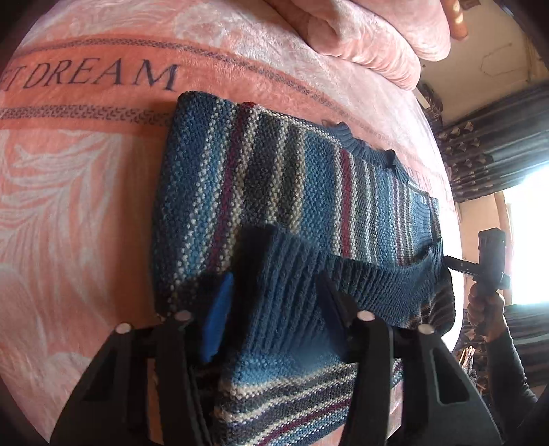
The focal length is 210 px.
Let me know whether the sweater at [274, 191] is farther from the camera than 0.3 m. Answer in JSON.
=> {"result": false}
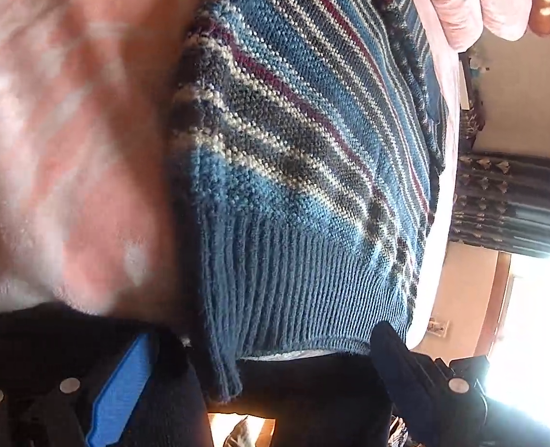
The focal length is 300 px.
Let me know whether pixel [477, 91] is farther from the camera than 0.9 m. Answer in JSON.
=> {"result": true}
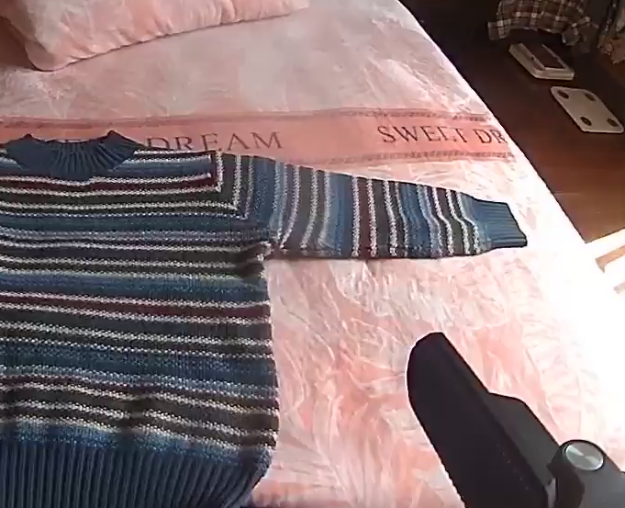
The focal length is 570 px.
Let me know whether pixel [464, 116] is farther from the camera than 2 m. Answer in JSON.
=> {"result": false}
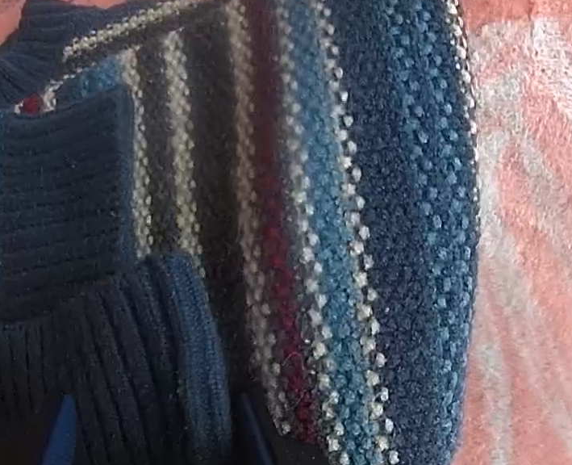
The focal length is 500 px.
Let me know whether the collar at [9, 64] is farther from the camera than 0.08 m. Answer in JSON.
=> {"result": true}
